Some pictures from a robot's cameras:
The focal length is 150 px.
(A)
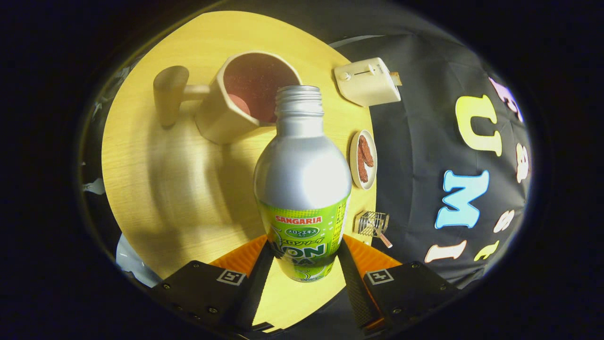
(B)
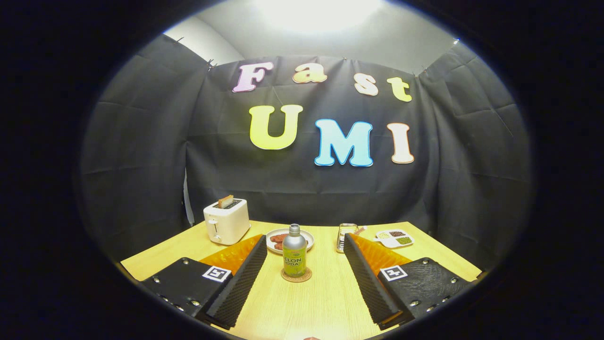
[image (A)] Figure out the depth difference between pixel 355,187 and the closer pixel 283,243 373 millimetres
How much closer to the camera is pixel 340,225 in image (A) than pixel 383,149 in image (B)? 722 millimetres
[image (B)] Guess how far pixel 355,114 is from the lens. 836 millimetres
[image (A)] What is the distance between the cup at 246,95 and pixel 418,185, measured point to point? 783 millimetres
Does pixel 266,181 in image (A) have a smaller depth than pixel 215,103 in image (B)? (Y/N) Y
